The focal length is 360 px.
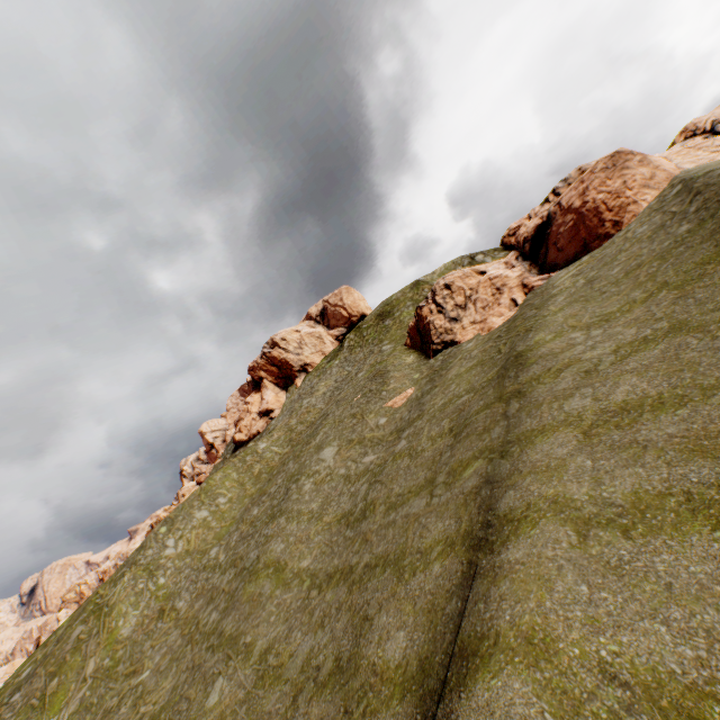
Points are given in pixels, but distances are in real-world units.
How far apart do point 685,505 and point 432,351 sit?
2615 cm

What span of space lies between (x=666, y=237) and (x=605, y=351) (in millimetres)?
7906

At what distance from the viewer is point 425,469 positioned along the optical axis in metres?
15.6

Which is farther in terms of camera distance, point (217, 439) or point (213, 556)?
point (217, 439)

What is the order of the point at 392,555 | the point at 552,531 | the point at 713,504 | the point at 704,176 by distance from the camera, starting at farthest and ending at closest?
1. the point at 704,176
2. the point at 392,555
3. the point at 552,531
4. the point at 713,504

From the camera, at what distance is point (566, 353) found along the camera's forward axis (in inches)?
540

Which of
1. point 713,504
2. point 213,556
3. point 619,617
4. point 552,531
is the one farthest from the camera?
point 213,556

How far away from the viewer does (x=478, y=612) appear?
23.6ft

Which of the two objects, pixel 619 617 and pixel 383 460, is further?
pixel 383 460

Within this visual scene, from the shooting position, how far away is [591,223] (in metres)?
23.3

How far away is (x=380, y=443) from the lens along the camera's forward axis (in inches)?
940

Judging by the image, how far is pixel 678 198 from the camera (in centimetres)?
1797

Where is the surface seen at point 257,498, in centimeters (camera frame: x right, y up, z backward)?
(-874, -1180, -3056)

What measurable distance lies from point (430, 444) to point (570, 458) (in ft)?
28.8

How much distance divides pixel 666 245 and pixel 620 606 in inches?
613

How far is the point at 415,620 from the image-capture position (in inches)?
356

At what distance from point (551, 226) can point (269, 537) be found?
98.8ft

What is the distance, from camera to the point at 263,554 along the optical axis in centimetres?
2056

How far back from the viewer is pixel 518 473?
10117 millimetres

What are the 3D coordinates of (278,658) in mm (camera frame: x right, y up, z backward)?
(-2894, -10598, -12773)

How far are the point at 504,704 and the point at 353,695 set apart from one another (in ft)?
17.3

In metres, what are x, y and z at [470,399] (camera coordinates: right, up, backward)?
(5.60, -2.02, -18.19)

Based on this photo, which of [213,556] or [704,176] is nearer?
[704,176]
